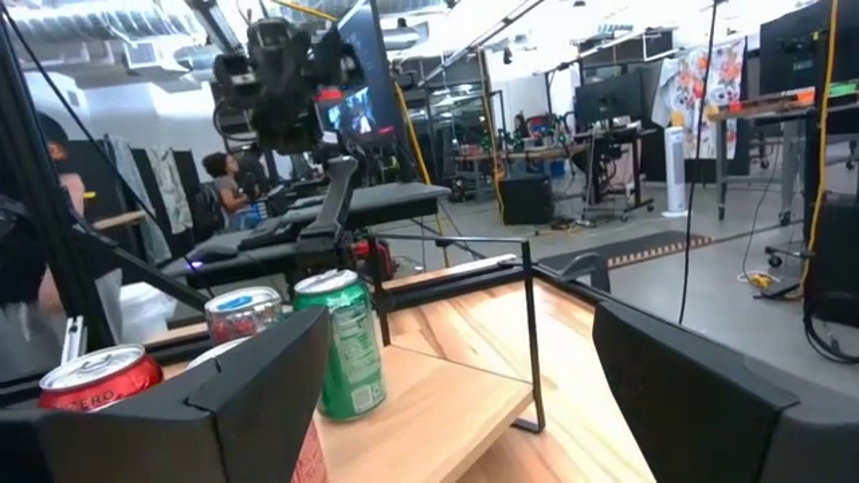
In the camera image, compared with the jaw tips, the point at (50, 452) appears lower.
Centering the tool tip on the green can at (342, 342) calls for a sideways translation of 8 centimetres left.
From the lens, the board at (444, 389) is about 41 centimetres away.
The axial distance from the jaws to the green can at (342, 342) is 21 centimetres.
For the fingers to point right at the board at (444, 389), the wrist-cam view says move down.
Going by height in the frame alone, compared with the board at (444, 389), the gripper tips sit higher.
